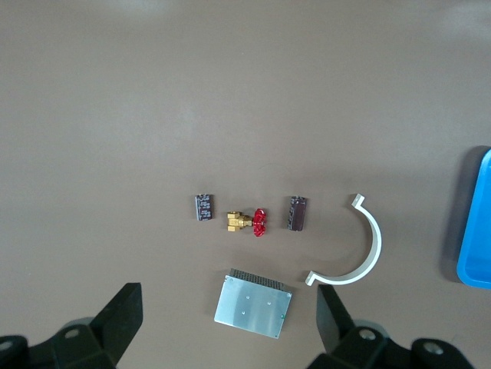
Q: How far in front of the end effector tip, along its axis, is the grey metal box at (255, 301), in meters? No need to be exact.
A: 0.38m.
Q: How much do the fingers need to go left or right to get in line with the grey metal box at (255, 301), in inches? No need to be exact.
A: 1in to the right.
